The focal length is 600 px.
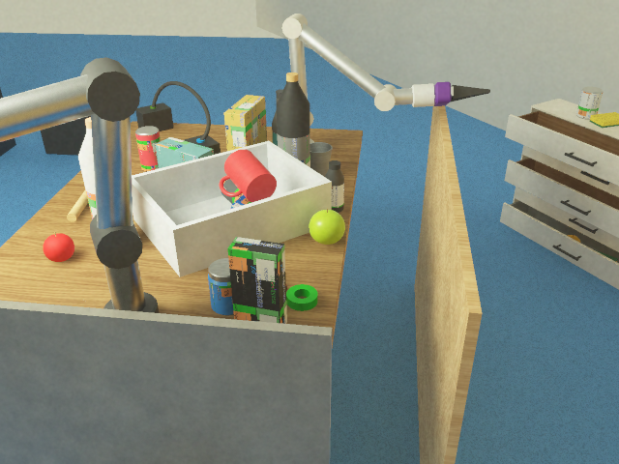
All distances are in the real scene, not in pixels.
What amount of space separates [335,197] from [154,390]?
2.203 ft

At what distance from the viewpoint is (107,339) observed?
3.343 feet

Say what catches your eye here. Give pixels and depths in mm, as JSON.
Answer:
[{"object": "box", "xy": [258, 280], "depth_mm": 1084}, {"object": "bottle", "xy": [336, 186], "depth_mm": 1496}, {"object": "can", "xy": [148, 147], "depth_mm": 1703}, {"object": "cup", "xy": [320, 157], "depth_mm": 1672}]

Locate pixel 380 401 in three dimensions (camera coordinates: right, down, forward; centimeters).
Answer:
(21.6, 51.7, 182.8)

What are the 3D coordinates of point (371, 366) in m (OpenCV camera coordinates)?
(0.203, 0.440, 1.955)

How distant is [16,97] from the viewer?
2.929ft

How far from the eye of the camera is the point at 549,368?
6.377ft

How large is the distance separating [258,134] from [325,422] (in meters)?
0.90

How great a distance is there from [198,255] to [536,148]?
1590mm

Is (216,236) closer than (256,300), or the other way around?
(256,300)

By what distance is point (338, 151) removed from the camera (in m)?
1.87

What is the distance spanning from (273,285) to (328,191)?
416 mm

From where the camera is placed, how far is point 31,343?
1049 mm

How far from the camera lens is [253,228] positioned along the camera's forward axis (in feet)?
4.45

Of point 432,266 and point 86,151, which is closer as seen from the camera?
point 86,151

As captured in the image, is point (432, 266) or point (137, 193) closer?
point (137, 193)

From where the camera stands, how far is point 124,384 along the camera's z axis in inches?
42.20

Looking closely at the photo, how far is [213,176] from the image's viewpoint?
1573 mm
